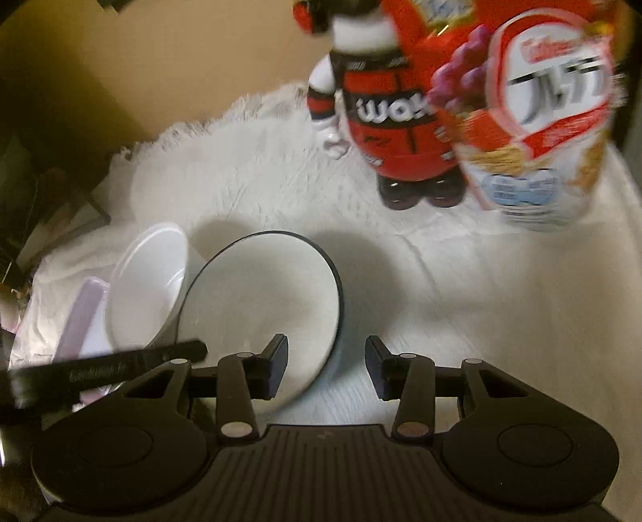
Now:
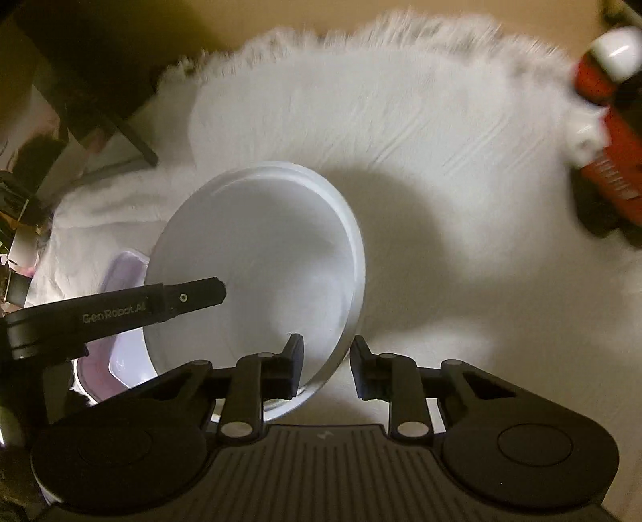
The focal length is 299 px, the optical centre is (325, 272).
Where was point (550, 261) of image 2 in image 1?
[356, 232]
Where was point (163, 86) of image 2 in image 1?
[112, 167]
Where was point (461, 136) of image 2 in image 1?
[286, 169]
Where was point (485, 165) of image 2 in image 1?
[305, 183]
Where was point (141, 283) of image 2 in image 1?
[104, 307]
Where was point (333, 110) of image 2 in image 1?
[210, 172]
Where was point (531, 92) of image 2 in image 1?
hidden
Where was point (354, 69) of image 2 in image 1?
[220, 143]
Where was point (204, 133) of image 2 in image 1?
[140, 198]
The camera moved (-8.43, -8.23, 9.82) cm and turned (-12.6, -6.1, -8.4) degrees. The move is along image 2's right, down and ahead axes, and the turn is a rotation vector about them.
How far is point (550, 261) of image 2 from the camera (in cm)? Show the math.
Match in image 1: (356, 232)
Lens distortion: too large to triangulate
Depth by eye ≈ 16.0 cm
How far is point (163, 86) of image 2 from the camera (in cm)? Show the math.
Match in image 1: (112, 167)
Lens distortion: too large to triangulate
Depth by eye ≈ 22.8 cm
